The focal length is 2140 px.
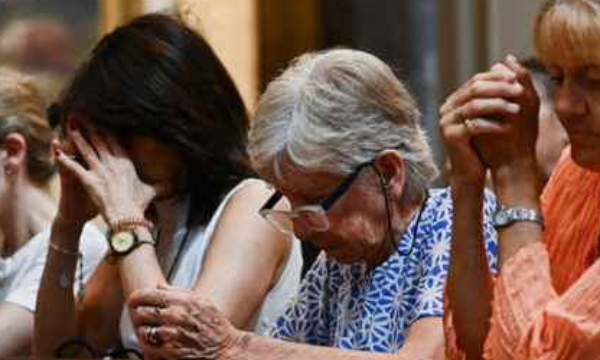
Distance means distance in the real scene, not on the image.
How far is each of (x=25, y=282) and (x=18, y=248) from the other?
38 centimetres

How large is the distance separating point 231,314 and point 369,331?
2.22 ft

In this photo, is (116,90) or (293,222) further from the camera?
(116,90)

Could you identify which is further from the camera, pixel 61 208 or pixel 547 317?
pixel 61 208

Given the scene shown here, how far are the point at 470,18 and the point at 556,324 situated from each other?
7.99 m

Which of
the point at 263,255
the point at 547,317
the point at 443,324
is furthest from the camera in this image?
the point at 263,255

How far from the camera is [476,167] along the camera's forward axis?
13.1 ft

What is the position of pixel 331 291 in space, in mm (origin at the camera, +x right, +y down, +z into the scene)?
(75, 270, 5173)

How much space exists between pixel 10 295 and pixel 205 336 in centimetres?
267

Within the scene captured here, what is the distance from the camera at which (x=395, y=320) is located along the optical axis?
475cm

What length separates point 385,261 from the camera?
4914 mm

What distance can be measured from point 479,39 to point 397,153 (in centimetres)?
670

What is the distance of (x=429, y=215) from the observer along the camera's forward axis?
16.0ft

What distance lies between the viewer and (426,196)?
5.01 metres

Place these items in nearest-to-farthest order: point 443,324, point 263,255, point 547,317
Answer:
point 547,317 < point 443,324 < point 263,255

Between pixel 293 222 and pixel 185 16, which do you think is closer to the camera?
pixel 293 222

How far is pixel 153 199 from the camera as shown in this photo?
19.6 ft

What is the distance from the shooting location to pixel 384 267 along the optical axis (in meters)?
4.88

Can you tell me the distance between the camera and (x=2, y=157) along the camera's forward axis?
7.33 metres

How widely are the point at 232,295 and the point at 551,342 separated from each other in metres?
2.00

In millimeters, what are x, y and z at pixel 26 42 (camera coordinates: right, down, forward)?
(-1941, -978, 15201)

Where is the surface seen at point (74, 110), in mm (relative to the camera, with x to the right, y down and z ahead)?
(-620, -192, 5884)

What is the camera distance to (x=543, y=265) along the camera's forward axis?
3.70m
